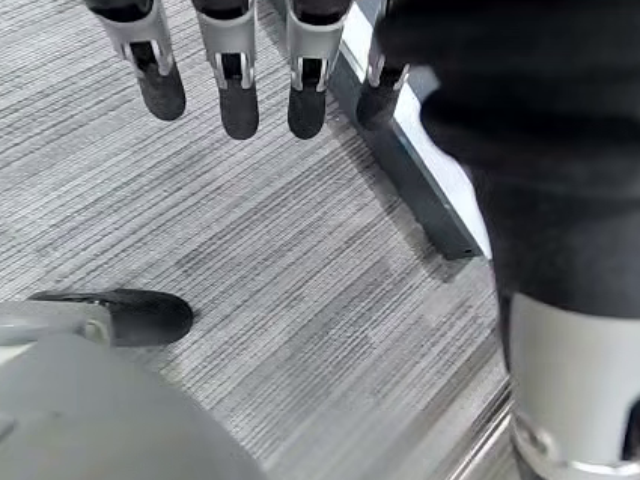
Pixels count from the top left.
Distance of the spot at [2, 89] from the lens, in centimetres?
That's 49.2 cm.
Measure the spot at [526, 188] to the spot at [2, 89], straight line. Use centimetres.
59.3 cm
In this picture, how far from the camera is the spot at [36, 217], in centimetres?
Maybe 49.4 cm.
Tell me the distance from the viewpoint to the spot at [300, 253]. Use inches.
That's 23.6 in.
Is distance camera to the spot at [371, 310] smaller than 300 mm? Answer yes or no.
no
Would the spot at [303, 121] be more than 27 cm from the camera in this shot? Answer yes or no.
no
